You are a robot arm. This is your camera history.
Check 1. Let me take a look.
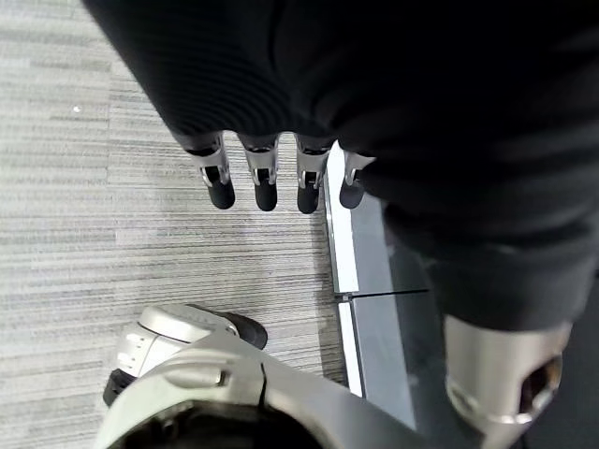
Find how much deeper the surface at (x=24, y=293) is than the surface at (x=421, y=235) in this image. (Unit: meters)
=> 0.437
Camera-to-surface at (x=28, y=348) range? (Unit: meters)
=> 0.500
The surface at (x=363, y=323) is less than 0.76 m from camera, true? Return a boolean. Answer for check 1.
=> True
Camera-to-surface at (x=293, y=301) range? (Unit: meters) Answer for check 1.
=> 0.617
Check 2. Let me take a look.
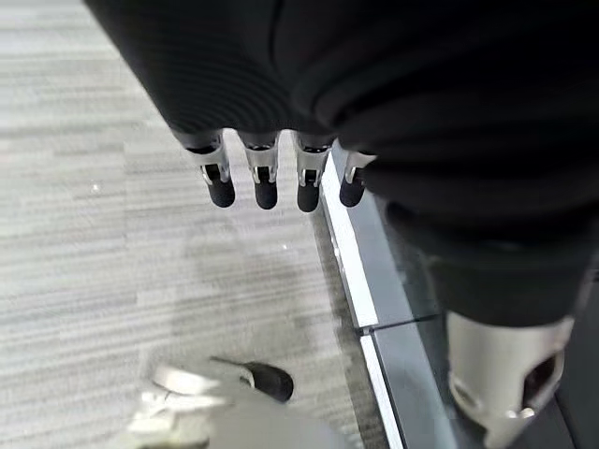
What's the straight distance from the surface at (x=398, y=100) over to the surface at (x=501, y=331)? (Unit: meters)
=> 0.058
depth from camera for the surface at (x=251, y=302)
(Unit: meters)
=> 0.611
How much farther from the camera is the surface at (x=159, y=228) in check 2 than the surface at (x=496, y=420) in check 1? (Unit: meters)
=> 0.558
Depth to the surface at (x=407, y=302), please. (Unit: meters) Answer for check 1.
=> 0.509
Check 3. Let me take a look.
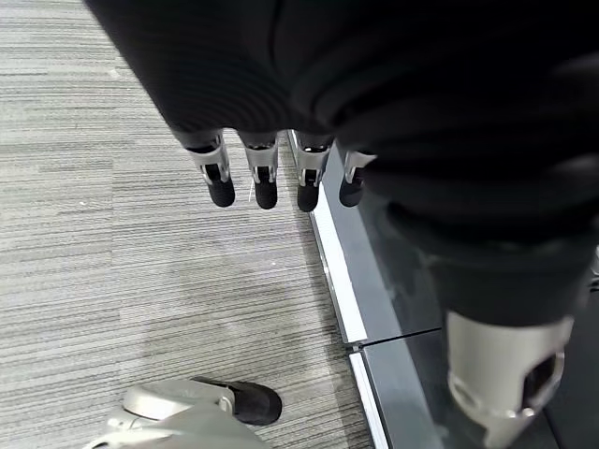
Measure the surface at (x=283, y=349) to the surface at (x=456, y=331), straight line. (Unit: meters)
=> 0.546
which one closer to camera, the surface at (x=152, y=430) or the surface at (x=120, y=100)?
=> surface at (x=152, y=430)
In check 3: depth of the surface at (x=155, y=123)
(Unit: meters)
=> 0.745
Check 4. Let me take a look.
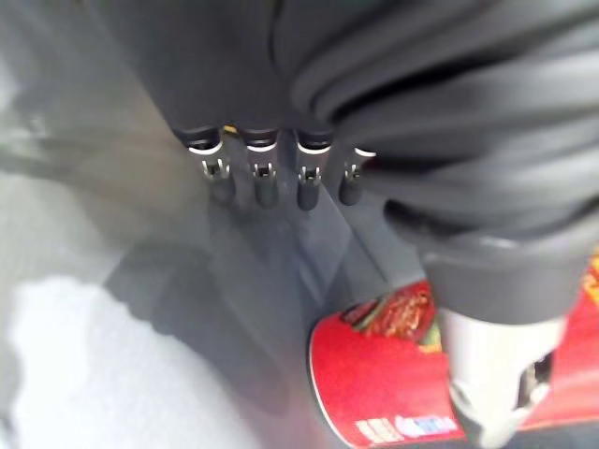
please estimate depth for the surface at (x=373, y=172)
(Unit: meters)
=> 0.072
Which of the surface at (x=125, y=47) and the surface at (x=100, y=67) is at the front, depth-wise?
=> surface at (x=125, y=47)
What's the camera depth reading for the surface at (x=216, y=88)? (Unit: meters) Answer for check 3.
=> 0.071
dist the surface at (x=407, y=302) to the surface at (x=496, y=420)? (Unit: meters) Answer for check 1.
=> 0.456
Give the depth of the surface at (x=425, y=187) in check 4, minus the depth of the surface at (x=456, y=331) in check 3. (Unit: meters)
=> -0.031
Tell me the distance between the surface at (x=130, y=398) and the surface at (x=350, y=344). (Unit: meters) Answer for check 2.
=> 0.423
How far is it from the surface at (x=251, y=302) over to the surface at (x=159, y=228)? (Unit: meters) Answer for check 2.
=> 0.257
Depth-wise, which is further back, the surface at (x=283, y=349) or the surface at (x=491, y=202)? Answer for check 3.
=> surface at (x=283, y=349)
